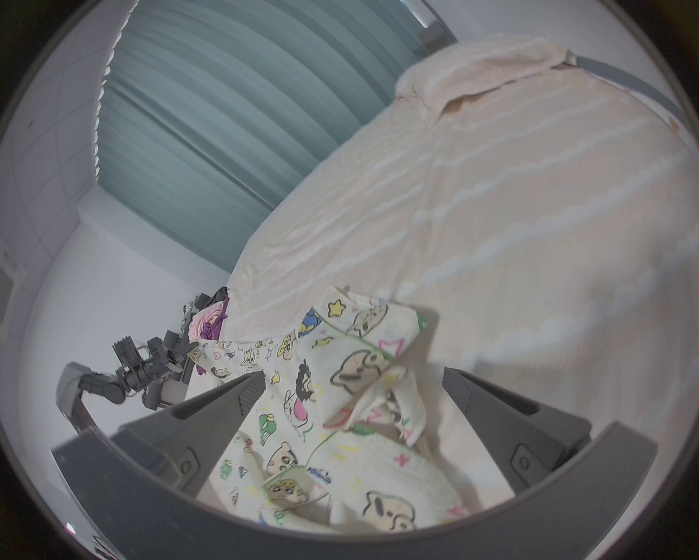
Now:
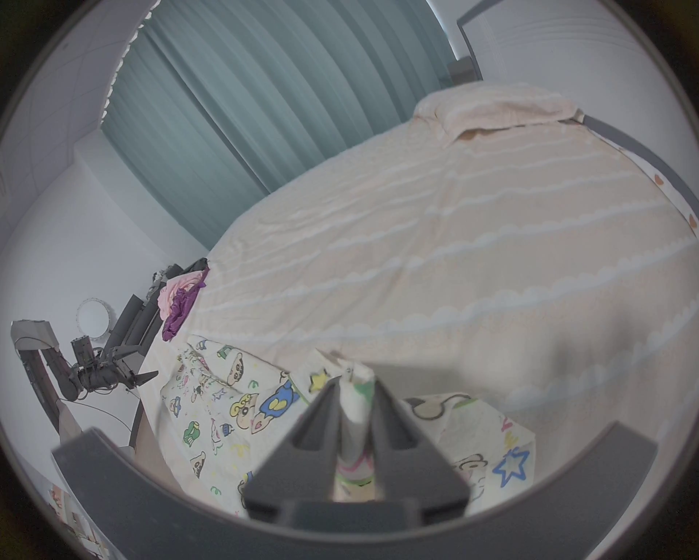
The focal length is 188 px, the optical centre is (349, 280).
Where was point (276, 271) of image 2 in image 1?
[279, 302]
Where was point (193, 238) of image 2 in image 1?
[216, 266]
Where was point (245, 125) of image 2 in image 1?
[235, 149]
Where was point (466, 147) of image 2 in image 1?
[453, 121]
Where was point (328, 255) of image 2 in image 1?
[321, 283]
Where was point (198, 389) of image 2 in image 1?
hidden
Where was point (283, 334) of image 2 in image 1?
[286, 375]
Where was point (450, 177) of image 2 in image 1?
[440, 164]
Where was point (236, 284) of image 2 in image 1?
[249, 317]
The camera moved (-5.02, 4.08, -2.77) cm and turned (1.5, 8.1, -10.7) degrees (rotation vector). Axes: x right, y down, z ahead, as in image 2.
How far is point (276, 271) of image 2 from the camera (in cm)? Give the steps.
In image 1: (279, 302)
Lens distortion: small
Corrected for the turn = (279, 302) rotated by (-1.5, -8.1, 10.7) degrees = (243, 292)
Disparity in x = 243 - 276 = -33 px
Pixels from centre = 243 - 349 = -106 px
Depth = (focal length * move right - pixels from centre * move ahead) / disparity = (188 * (-5.02) - (-106) * (-2.77)) / (-33) = (-943.76 - 293.62) / (-33) = -1237.38 / (-33) = 37.5 cm
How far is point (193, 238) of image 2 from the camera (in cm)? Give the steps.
In image 1: (216, 266)
Lens distortion: too large to triangulate
Depth: about 213.4 cm
